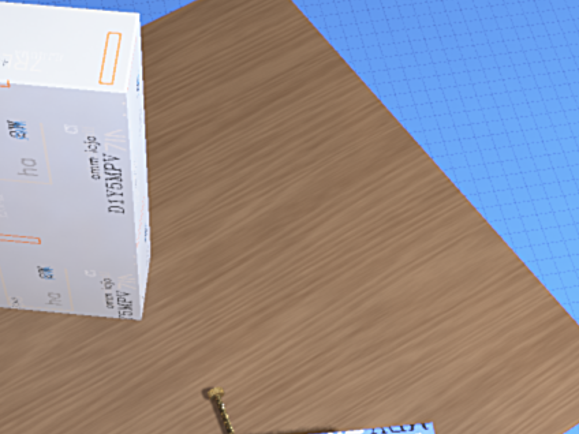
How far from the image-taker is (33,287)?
0.540 metres

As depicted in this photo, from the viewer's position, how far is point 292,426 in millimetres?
539

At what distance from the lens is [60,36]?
427 mm

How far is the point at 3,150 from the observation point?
17.75 inches

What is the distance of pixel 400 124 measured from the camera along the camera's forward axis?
631 mm

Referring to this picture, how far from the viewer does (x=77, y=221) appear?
1.609 feet
